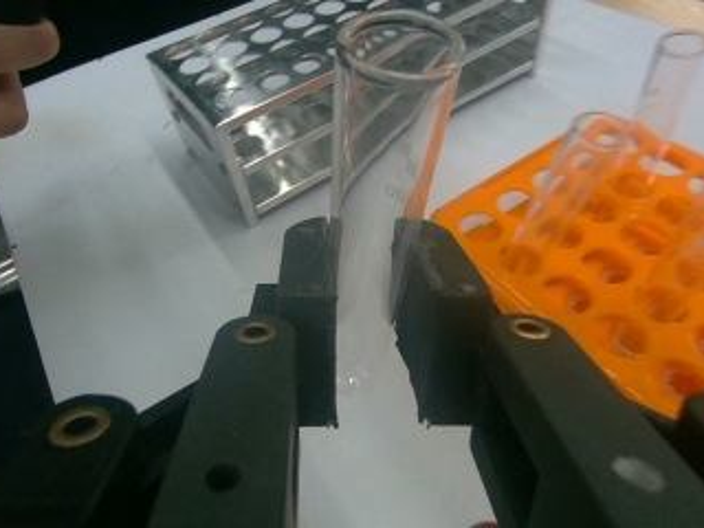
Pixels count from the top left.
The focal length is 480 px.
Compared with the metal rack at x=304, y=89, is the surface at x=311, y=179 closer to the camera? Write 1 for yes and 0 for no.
0

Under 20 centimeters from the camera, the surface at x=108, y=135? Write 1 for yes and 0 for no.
0

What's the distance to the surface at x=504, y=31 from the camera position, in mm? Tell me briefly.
From where the picture was taken, the surface at x=504, y=31 is about 319 millimeters away.

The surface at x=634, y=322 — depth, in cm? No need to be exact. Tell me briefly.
The surface at x=634, y=322 is at a depth of 17 centimeters.

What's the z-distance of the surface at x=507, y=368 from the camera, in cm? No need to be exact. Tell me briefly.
In camera coordinates, the surface at x=507, y=368 has a depth of 7 centimeters.

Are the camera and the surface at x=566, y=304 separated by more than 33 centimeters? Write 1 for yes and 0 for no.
0

